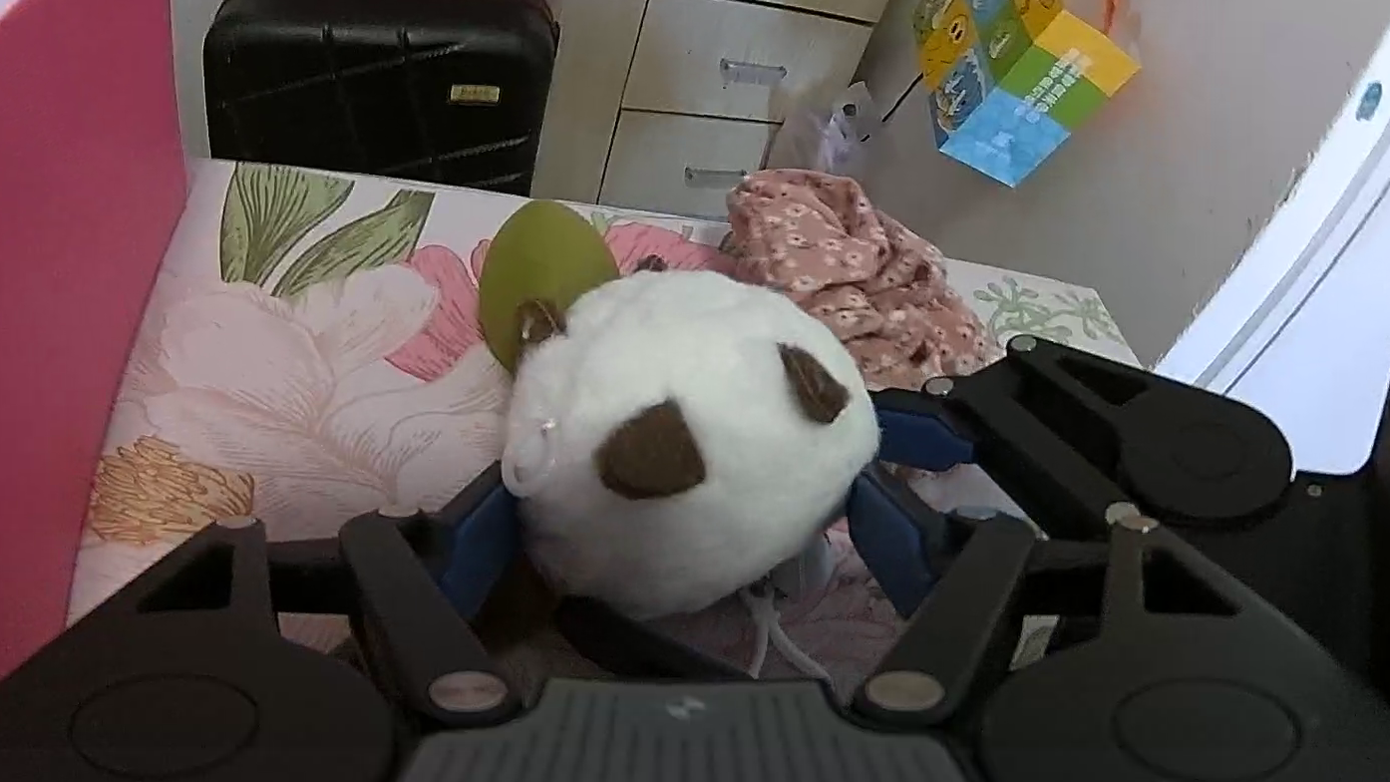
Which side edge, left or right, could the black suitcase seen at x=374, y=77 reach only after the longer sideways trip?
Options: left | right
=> right
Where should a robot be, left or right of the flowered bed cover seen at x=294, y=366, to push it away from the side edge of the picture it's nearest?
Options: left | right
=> left
